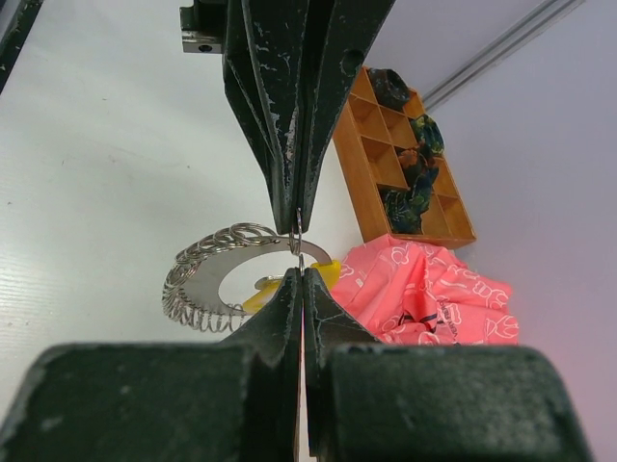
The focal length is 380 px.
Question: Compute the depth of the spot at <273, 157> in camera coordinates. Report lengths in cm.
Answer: 15.2 cm

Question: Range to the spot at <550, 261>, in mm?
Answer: 597 mm

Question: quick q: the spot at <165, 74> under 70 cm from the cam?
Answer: yes

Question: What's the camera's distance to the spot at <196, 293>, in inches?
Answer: 8.0 in

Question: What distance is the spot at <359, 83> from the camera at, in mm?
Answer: 680 mm

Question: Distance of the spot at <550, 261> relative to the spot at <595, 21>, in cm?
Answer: 40.8 cm

